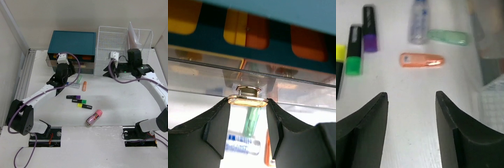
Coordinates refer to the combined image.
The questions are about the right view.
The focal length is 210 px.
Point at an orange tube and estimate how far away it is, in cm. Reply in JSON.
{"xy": [421, 60], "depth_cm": 40.2}
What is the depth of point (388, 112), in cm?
37.8
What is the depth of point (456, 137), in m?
0.072
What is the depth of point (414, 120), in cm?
37.6
